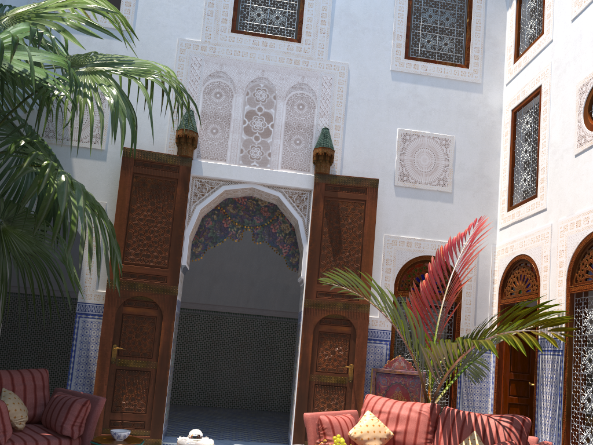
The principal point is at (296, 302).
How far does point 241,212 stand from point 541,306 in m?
2.87

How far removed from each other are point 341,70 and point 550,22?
1762mm

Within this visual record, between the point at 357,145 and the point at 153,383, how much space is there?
278 centimetres

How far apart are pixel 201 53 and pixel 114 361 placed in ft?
9.27

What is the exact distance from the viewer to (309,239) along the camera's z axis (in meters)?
4.47

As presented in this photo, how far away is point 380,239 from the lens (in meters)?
4.62

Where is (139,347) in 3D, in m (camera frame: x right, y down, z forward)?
(-1.30, 0.37, 4.20)

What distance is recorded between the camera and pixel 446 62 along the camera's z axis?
15.9 feet

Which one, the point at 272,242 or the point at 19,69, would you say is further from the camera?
the point at 272,242

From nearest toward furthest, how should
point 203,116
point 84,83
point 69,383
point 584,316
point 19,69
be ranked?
point 19,69 < point 84,83 < point 584,316 < point 69,383 < point 203,116

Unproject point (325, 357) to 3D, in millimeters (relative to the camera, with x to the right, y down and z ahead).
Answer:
(247, 475, 4377)

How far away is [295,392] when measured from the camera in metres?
4.41

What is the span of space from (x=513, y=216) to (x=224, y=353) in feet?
13.7

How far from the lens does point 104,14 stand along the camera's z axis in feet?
10.4

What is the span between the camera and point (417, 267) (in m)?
4.65

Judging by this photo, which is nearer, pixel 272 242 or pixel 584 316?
pixel 584 316

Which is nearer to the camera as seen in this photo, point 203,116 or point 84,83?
point 84,83

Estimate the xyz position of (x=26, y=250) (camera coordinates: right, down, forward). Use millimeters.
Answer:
(-2174, -420, 4091)

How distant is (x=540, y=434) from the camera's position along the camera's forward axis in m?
3.80

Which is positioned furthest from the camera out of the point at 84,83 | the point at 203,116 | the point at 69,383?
the point at 203,116

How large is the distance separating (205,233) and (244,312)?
2.58 m

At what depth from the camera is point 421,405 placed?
329 centimetres

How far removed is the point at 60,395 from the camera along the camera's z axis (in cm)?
320
